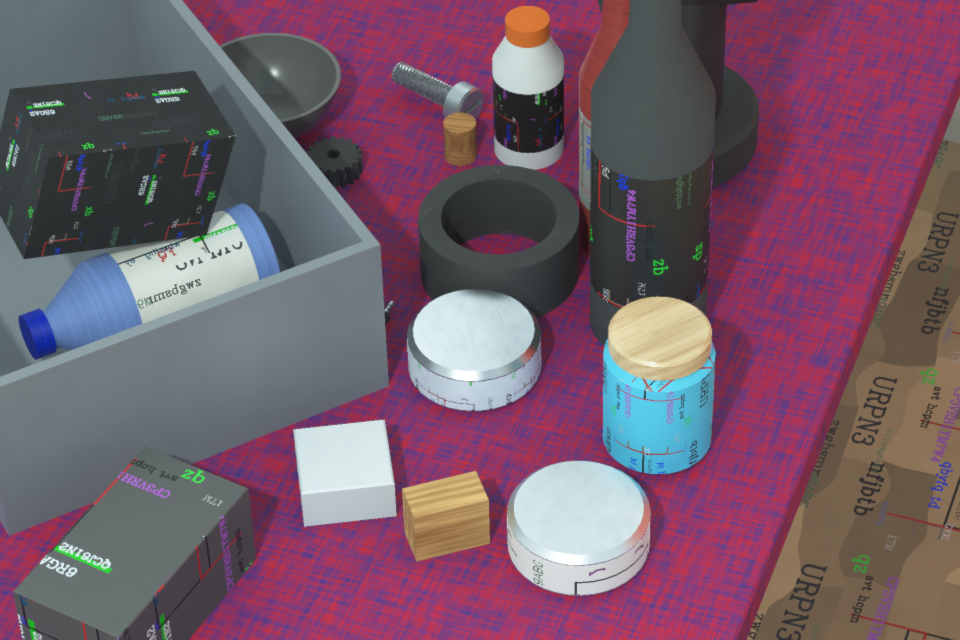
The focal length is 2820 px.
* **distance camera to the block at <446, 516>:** 1.67 m
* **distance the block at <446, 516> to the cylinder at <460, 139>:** 0.37 m
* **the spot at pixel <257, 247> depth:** 1.81 m
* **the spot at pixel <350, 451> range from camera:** 1.72 m
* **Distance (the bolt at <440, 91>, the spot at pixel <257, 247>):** 0.25 m
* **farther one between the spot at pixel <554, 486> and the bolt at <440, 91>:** The bolt at <440, 91>
